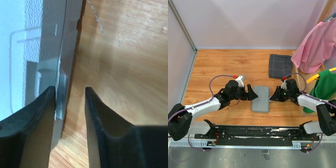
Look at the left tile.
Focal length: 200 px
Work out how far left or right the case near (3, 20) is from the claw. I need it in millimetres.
From here, 45 mm to the left.
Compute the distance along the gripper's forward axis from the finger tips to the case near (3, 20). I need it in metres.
About 0.030 m along the axis.
